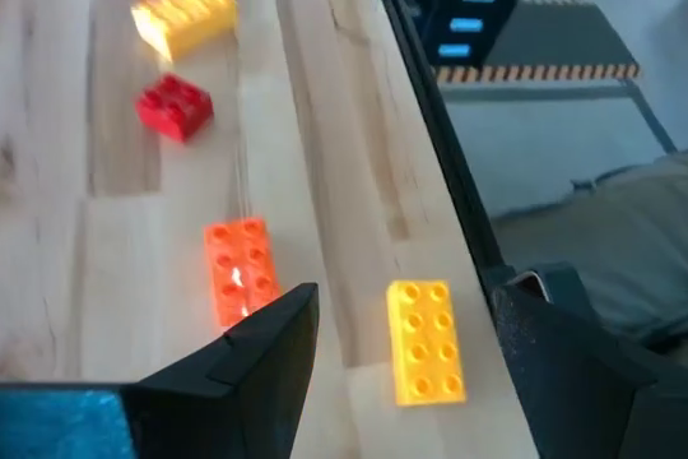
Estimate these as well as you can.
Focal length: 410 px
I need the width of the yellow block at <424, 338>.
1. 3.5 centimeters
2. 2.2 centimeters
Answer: 1. 3.5 centimeters
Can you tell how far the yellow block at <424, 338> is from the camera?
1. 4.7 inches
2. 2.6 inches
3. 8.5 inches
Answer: 3. 8.5 inches
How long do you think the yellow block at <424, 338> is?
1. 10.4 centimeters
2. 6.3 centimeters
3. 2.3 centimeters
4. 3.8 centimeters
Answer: 2. 6.3 centimeters
